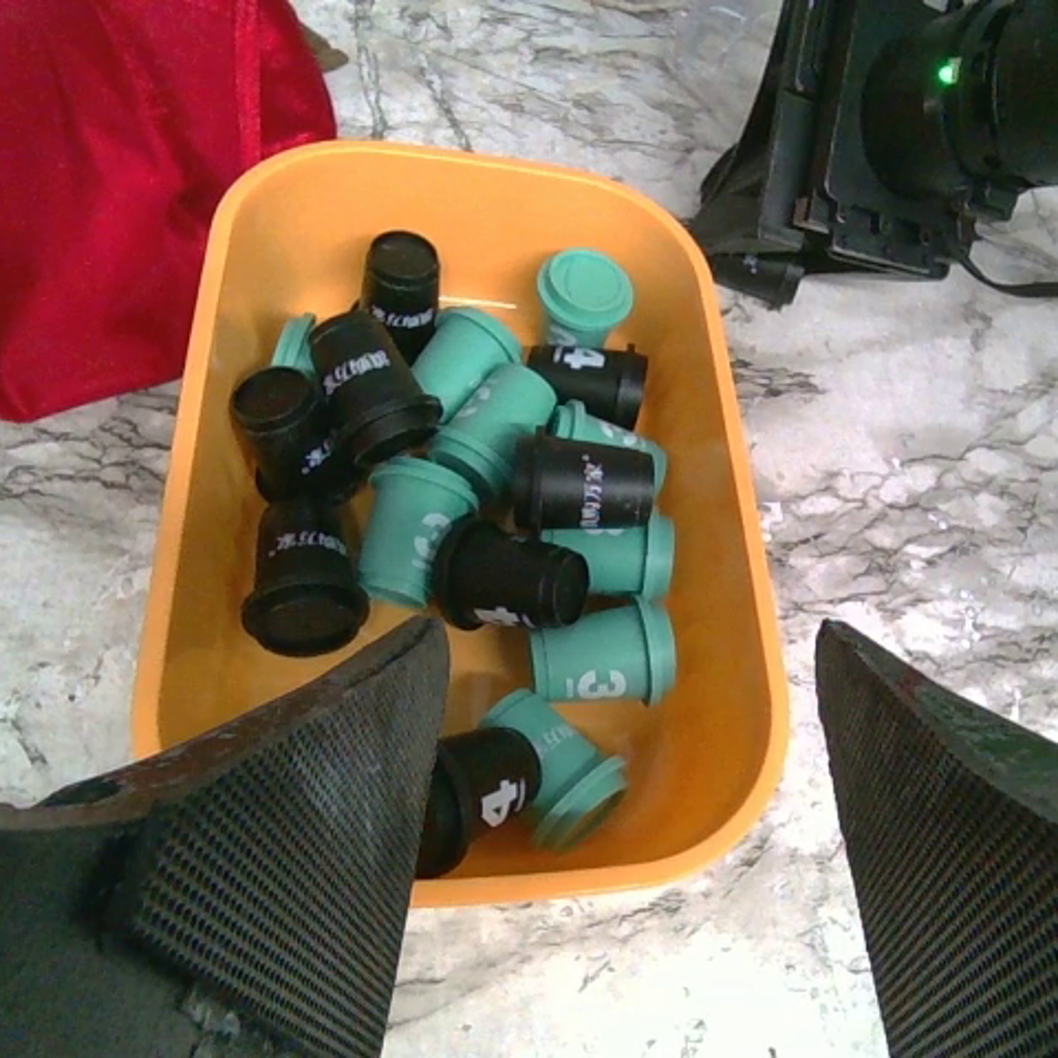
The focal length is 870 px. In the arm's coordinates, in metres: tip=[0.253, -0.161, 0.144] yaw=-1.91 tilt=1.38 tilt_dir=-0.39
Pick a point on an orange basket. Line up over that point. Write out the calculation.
Orange basket: pixel (294, 225)
Where the gripper would land: (519, 766)
Gap right in the picture ≈ -0.091 m
Gap up in the picture ≈ 0.179 m
Picture right, in the arm's axes = (cos(yaw), sin(yaw)) = (cos(-1.91), sin(-1.91)) = (-0.333, -0.943)
Picture up, in the arm's axes = (-sin(yaw), cos(yaw)) = (0.943, -0.333)
Move = gap right × picture right + gap up × picture up = -0.091 × (-0.333, -0.943) + 0.179 × (0.943, -0.333) = (0.199, 0.026) m
Target = tip + move = (0.253, -0.161) + (0.199, 0.026) = (0.452, -0.135) m
Distance to move = √(0.199² + 0.026²) = 0.201 m
Lined up to begin with (within 0.02 m)? 0.201 ≥ 0.02, so no
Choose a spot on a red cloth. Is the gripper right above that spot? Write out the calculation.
Red cloth: pixel (98, 122)
Where the gripper would land: (519, 766)
Gap right in the picture ≈ -0.168 m
Gap up in the picture ≈ 0.223 m
Picture right, in the arm's axes = (cos(yaw), sin(yaw)) = (cos(-1.91), sin(-1.91)) = (-0.333, -0.943)
Picture up, in the arm's axes = (-sin(yaw), cos(yaw)) = (0.943, -0.333)
Move = gap right × picture right + gap up × picture up = -0.168 × (-0.333, -0.943) + 0.223 × (0.943, -0.333) = (0.266, 0.084) m
Target = tip + move = (0.253, -0.161) + (0.266, 0.084) = (0.519, -0.077) m
Distance to move = √(0.266² + 0.084²) = 0.279 m
Lined up (within 0.02 m)? 0.279 ≥ 0.02, so no
